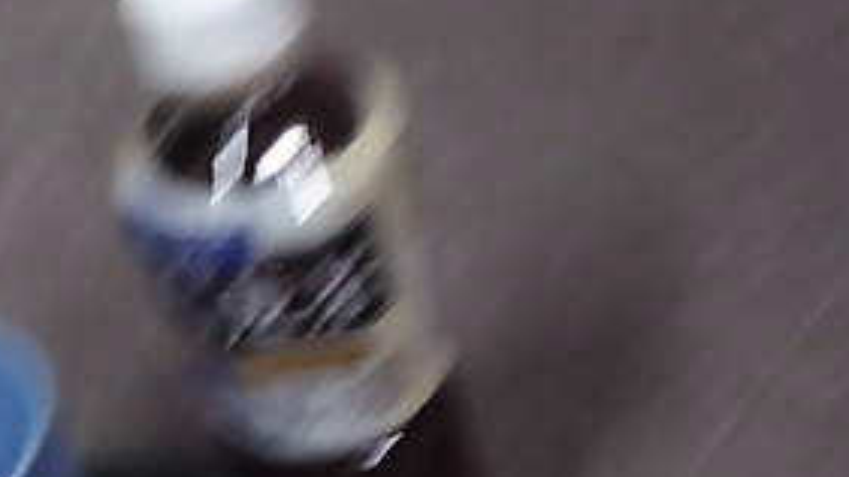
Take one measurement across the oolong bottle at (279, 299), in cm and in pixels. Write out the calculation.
Physical size ≈ 5.2 cm
Opposite edges: (176, 322), (424, 269)
Apparent size = √((424 − 176)² + (322 − 269)²) = 254 px
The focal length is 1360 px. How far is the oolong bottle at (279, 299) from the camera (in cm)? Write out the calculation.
Distance = focal length × physical size / apparent size = 1360 × 5.2 / 254 = 27.8 cm
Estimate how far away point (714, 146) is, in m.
0.502
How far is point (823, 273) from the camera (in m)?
0.445
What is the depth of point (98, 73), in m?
0.641
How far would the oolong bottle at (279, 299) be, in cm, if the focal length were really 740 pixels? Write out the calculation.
Distance = focal length × physical size / apparent size = 740 × 5.2 / 254 = 15.1 cm
